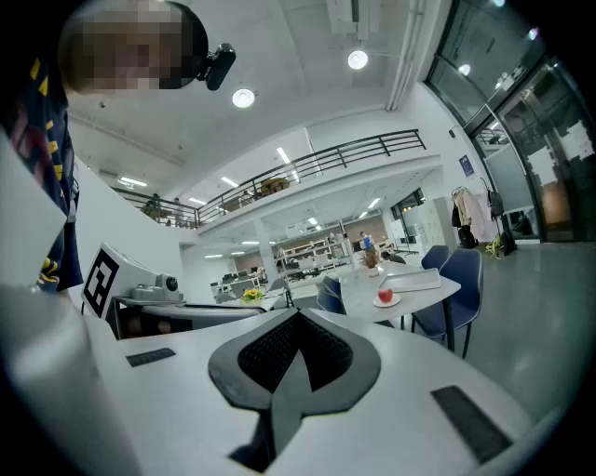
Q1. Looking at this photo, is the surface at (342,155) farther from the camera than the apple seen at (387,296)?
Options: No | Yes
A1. Yes

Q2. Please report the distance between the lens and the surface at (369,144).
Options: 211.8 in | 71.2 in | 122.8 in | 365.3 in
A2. 122.8 in

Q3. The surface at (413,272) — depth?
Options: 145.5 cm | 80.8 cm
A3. 80.8 cm

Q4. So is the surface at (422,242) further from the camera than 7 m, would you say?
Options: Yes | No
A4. No

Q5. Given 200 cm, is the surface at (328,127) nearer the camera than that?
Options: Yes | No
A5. No

